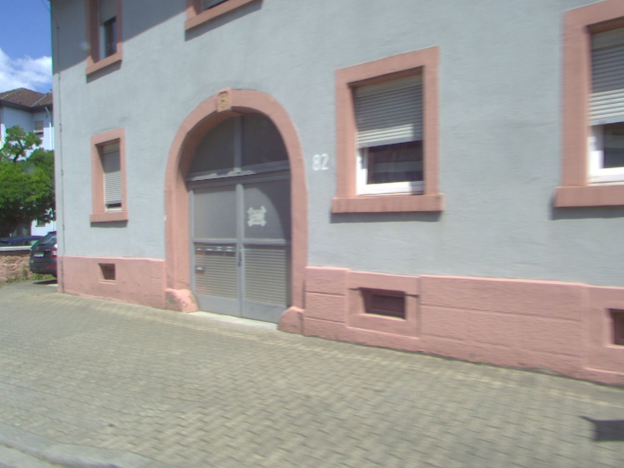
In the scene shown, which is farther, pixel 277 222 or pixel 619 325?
pixel 277 222

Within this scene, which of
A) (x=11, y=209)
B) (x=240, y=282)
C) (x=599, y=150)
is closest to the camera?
(x=599, y=150)

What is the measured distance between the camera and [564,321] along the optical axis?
4.16 meters

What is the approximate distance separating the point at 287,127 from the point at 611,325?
4.39m

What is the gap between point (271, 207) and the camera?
7.03 metres

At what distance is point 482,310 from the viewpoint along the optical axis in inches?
184

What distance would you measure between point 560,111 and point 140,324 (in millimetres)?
6159

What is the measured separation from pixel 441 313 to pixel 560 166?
1810 mm

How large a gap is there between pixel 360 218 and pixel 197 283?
3865 mm

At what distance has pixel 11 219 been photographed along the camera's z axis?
24.3 m

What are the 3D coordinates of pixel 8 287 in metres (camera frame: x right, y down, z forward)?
(-8.17, 1.38, 12.49)

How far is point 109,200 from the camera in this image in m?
9.86

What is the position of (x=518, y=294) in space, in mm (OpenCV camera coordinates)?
(1987, 558, 4429)

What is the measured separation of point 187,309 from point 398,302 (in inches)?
160

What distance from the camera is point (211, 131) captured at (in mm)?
7926

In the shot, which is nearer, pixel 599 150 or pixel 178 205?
pixel 599 150

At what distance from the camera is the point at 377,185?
5.82 meters

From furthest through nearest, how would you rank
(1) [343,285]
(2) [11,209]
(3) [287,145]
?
(2) [11,209]
(3) [287,145]
(1) [343,285]

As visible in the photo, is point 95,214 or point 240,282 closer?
point 240,282

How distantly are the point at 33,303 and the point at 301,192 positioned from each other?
21.5 feet

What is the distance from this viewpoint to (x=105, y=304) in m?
8.88

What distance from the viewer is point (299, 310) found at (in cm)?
629

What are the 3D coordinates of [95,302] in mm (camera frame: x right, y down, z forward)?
(-4289, 1301, 9179)
